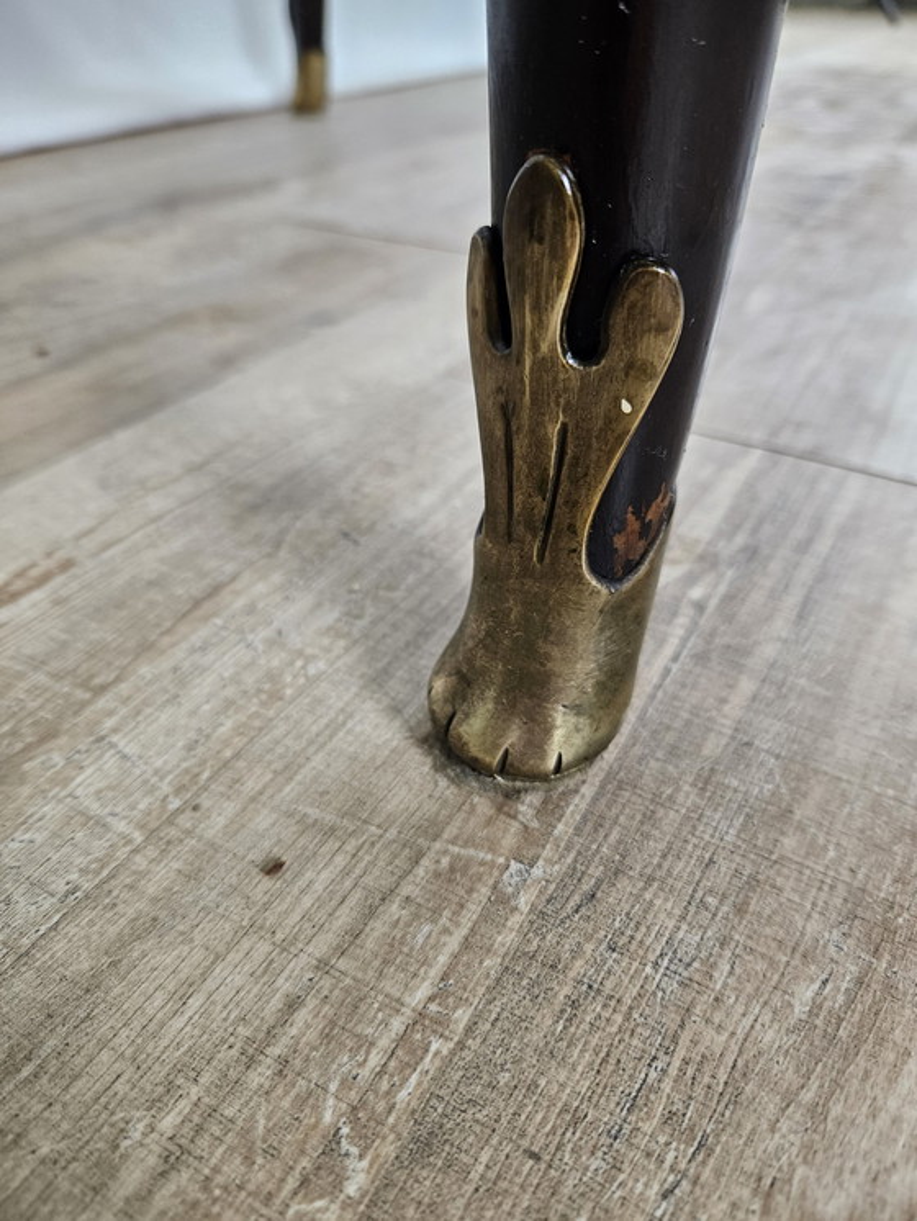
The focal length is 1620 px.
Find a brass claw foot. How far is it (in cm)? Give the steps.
Position in the image: (547, 495)
Edge pixels: (533, 774), (567, 171)
Apparent span = sqrt((567 - 533)^2 + (774 - 171)^2) = 604 px
Real span: about 10.5 cm
Depth = focal length * real span / apparent span = 1620 * 10.5 / 604 = 28.2 cm
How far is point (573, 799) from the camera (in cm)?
30.6
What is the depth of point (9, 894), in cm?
28.5
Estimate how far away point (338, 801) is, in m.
0.305
